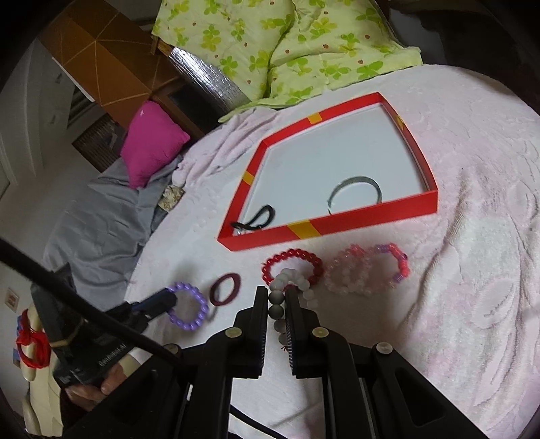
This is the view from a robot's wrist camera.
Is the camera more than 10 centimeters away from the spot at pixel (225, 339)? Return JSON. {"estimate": false}
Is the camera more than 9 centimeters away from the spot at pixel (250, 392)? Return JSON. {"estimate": true}
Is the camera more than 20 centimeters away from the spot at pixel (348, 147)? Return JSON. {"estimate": true}
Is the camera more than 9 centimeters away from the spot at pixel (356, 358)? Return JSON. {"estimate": false}
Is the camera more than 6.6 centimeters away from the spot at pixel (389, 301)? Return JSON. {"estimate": true}
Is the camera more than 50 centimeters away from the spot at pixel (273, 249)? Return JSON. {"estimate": false}
